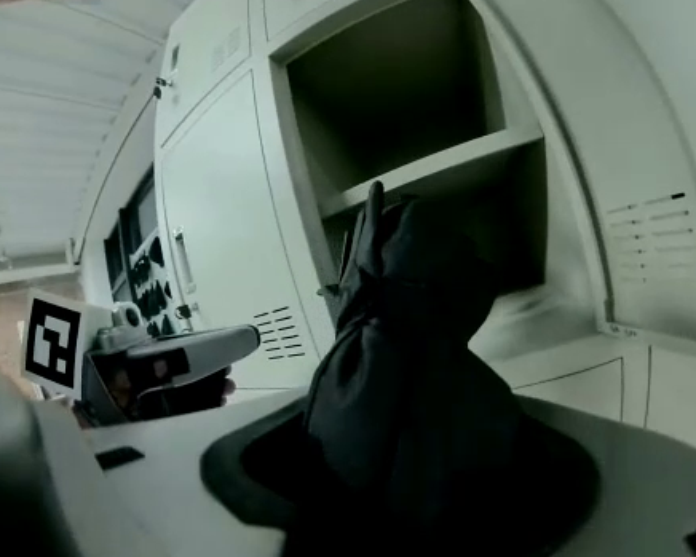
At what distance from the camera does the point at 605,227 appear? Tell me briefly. The camera is separated from the point at 605,227 by 0.119 m.
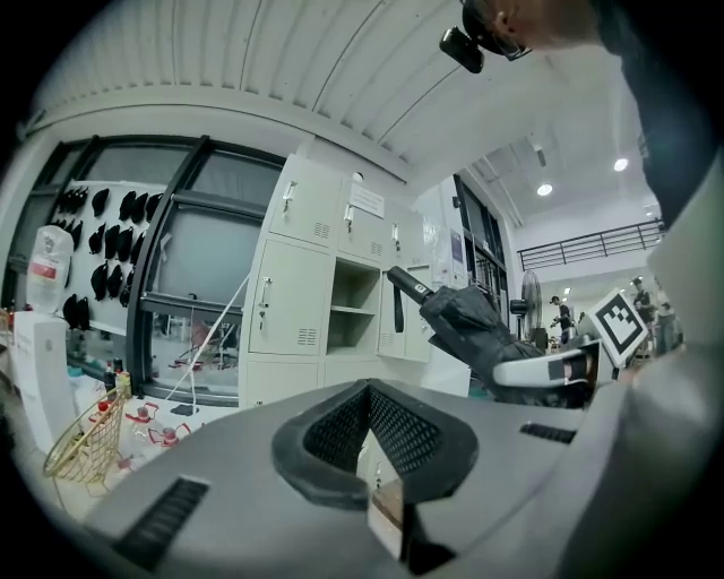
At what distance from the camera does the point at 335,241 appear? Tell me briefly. The camera is separated from the point at 335,241 by 0.734 m.
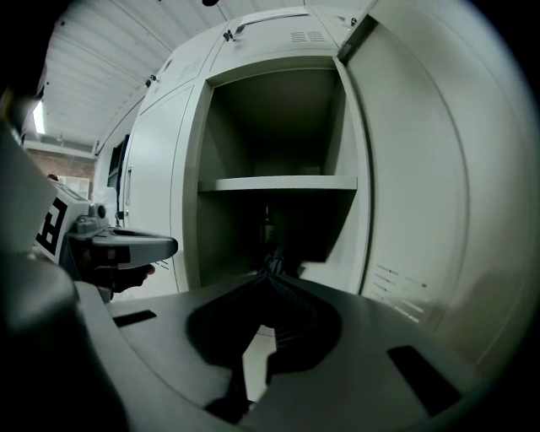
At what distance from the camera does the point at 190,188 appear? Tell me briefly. The camera is separated from the point at 190,188 by 0.185 m.
